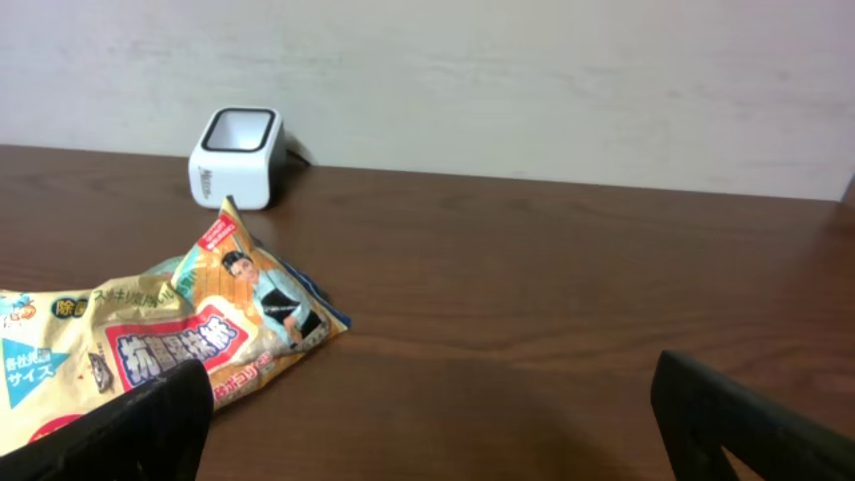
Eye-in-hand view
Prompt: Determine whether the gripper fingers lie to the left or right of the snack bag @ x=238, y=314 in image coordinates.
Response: Right

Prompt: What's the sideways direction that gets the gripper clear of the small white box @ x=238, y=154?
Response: Right

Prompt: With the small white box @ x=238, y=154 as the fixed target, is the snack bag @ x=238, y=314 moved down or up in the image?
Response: Up

